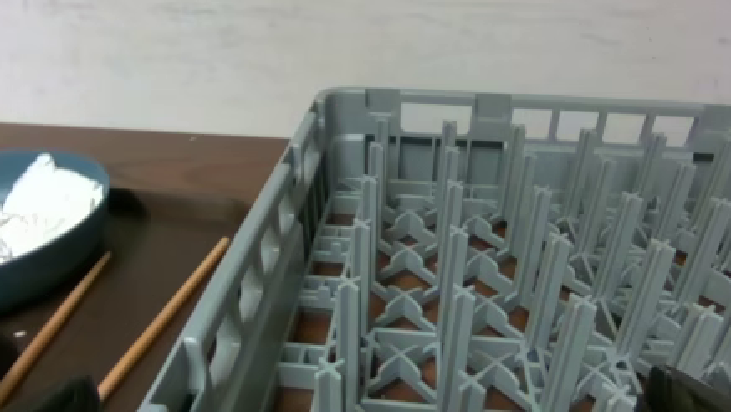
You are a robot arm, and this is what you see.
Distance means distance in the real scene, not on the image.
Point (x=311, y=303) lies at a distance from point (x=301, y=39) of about 326 mm.
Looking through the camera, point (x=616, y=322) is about 359 mm away.
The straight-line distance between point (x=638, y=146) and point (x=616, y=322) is 189 mm.
